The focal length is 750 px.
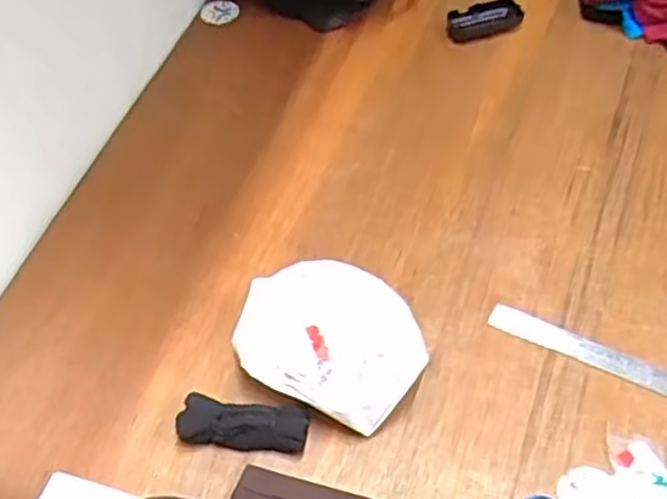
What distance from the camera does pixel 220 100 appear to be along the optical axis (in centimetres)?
105.3

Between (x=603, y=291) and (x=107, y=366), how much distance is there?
1.808ft

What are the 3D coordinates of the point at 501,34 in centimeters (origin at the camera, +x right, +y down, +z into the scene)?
(24.4, -31.1, 111.3)

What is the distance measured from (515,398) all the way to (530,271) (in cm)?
17.1

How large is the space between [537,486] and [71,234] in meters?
0.613

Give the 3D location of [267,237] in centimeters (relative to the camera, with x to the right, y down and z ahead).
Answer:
(-7.7, -1.4, 89.1)

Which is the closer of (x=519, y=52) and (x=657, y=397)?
(x=657, y=397)

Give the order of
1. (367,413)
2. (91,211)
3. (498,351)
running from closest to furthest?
(367,413), (498,351), (91,211)

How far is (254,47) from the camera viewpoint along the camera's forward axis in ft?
3.646

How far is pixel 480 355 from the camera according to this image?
31.15 inches

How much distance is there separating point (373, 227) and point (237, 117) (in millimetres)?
262

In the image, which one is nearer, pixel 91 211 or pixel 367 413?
pixel 367 413

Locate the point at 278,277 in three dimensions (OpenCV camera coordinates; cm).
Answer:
(-5.7, 3.0, 79.3)

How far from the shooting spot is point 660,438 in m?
0.731

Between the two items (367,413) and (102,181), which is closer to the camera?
(367,413)

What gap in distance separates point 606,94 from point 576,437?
1.811 ft

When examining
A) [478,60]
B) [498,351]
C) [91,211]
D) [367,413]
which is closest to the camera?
[367,413]

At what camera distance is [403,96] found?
3.468 ft

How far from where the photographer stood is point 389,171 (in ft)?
3.223

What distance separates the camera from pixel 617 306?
0.825m

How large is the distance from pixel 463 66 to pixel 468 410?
547 millimetres

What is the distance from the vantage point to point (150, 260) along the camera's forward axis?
0.902 metres

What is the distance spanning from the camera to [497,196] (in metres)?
0.926
